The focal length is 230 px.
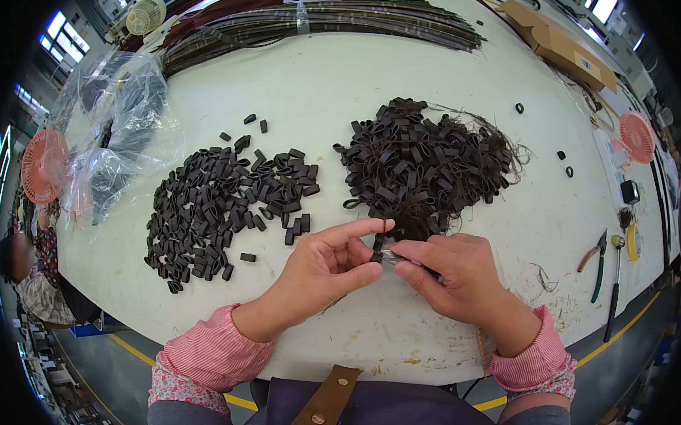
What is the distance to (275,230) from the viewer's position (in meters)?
0.29

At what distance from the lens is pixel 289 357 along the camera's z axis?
0.805 feet

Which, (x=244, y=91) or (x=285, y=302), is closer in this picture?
(x=285, y=302)

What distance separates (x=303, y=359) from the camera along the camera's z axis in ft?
0.80

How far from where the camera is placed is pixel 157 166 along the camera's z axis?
1.005 feet

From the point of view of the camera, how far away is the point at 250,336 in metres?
0.19

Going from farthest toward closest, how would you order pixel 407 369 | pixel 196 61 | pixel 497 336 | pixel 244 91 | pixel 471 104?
pixel 196 61 → pixel 244 91 → pixel 471 104 → pixel 407 369 → pixel 497 336

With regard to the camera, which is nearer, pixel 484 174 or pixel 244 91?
pixel 484 174

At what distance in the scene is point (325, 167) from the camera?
31.0cm

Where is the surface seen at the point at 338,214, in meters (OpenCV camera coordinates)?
(-0.003, 0.002, 0.289)

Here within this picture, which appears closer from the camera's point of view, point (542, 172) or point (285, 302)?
point (285, 302)

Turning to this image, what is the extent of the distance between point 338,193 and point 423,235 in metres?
0.12

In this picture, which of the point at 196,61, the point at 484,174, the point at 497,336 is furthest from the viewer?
the point at 196,61

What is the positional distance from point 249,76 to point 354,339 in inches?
19.74

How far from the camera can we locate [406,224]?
0.25 m

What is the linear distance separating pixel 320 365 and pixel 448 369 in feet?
0.55

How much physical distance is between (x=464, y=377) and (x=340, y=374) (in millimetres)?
176

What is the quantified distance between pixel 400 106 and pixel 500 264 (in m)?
0.27

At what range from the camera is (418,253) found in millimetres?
197

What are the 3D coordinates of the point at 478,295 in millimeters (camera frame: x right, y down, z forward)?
(123, 73, 170)

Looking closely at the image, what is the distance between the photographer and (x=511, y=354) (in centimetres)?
16.9

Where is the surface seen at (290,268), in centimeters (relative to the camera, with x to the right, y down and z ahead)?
(-4.7, 5.2, 20.8)

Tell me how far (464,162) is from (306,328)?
0.949ft
